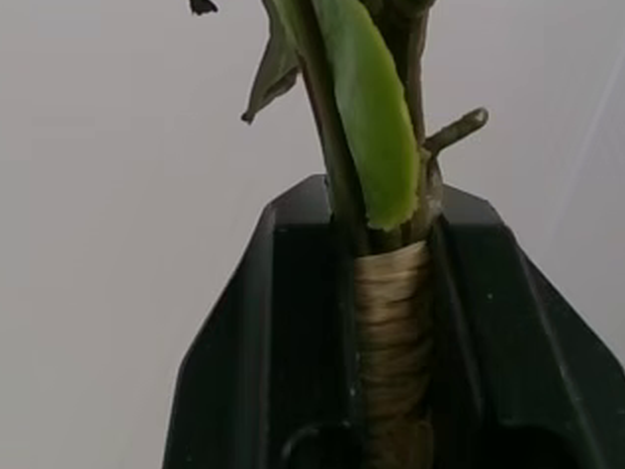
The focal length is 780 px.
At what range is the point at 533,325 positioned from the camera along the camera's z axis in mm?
68

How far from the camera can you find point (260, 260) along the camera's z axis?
0.243ft

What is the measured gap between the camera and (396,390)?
76 mm

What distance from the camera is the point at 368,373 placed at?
0.075 m

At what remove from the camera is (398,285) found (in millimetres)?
75

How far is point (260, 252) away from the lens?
7.5 cm

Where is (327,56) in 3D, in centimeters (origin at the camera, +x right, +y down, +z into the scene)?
(0.1, -1.7, 7.2)

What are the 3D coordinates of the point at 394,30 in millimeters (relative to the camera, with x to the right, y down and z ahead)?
(8, -20, 74)

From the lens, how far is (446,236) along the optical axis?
0.249 ft

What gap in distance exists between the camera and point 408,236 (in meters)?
0.076

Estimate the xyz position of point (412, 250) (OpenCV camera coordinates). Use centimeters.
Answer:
(1.0, 0.1, 7.5)

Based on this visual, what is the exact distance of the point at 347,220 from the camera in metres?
0.076
